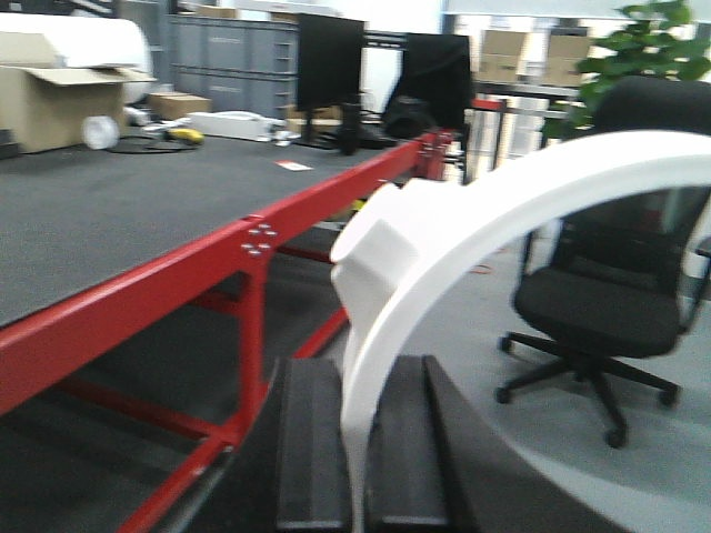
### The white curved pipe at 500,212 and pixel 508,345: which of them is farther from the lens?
Pixel 508,345 lies farther out.

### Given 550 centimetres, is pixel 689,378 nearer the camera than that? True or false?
true

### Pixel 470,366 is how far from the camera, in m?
Maybe 2.485 metres.

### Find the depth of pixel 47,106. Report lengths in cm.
Roughly 141.4 centimetres.

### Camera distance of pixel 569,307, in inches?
I'd estimate 80.2 inches.

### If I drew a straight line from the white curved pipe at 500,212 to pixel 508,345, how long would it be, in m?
~2.625 metres

